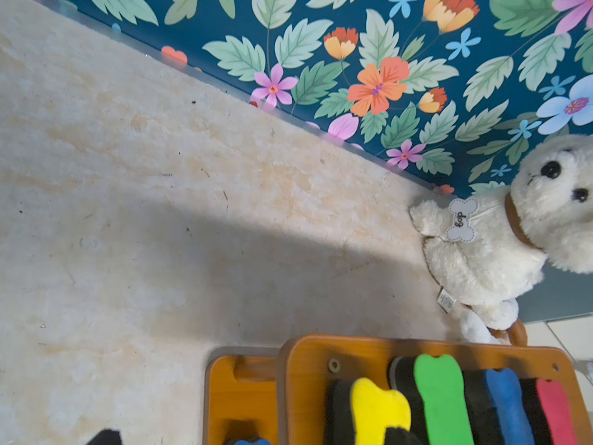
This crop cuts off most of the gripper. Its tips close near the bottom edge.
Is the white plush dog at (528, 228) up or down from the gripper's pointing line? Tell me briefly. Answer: You'd move down.
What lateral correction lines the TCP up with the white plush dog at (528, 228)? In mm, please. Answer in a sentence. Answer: The side offset from the fingertips to the white plush dog at (528, 228) works out to 312 millimeters right.
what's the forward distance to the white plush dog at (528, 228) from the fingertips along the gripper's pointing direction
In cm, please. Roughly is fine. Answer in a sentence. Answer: In the pointing direction, the distance still to close between the jaws and the white plush dog at (528, 228) is 28 centimeters.
